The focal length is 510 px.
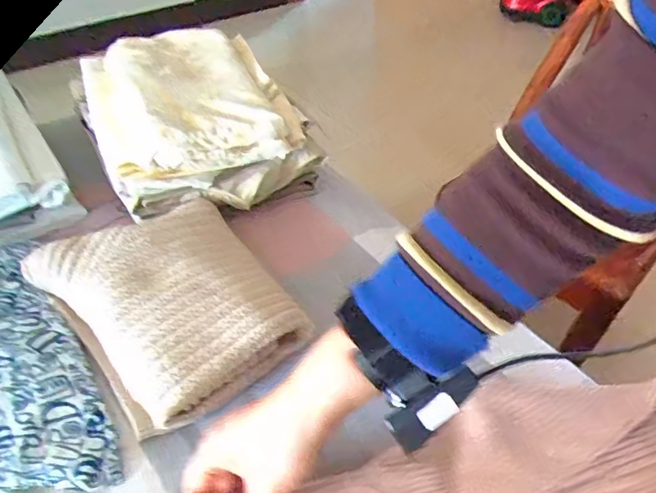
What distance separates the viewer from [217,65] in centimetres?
66.0

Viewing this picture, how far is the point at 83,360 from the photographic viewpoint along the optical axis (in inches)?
18.23

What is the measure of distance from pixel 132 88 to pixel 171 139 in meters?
0.102

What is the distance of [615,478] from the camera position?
1.405ft

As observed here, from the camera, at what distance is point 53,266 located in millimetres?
502

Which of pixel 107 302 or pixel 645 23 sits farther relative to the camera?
pixel 107 302

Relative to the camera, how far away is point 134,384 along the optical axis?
1.372 feet

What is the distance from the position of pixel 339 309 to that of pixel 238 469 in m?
0.130

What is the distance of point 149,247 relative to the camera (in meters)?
0.509

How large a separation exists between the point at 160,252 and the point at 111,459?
19.2 cm

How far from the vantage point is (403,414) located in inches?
13.47

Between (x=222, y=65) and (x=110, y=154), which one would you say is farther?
(x=222, y=65)

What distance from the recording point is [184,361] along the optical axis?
0.422 m

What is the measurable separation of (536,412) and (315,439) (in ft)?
0.733

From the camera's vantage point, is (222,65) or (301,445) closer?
(301,445)

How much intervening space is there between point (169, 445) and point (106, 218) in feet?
1.010

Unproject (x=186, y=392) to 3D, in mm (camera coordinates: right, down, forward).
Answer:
(-114, 118, 409)

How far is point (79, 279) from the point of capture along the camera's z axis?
48.7 cm

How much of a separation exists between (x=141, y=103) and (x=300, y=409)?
39.5 cm

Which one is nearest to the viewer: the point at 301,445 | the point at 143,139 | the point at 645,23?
the point at 645,23

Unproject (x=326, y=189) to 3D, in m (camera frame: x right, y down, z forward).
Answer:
(-0.002, -0.074, 0.658)

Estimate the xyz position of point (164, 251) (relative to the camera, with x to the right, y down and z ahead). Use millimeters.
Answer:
(-164, 4, 508)

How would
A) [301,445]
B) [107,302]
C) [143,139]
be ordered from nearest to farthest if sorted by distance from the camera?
[301,445]
[107,302]
[143,139]
